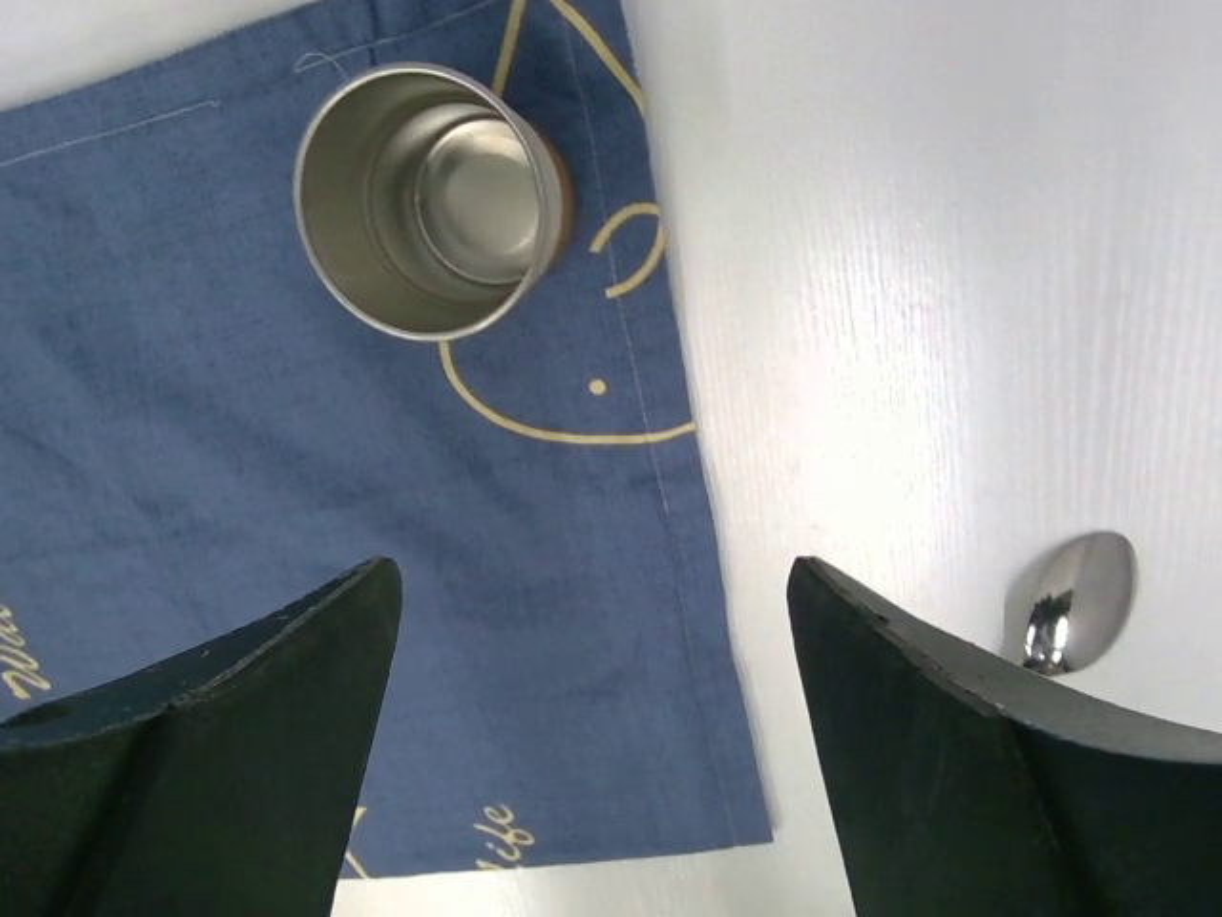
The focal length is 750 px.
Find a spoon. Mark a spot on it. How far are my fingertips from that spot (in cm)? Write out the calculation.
Where the fingertips would meet: at (592, 566), depth ≈ 14.9 cm
Spoon: at (1089, 581), depth ≈ 31.7 cm
Ahead = object depth - fingertip depth = 31.7 - 14.9 = 16.8 cm
Right of the fingertips ≈ 20.8 cm
Down from the fingertips ≈ 3.0 cm
Total distance = sqrt(ahead^2 + right^2 + down^2) = sqrt(16.8^2 + 20.8^2 + 3.0^2) = 26.9 cm
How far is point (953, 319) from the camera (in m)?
0.29
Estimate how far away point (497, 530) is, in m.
0.34
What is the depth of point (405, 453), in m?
0.33
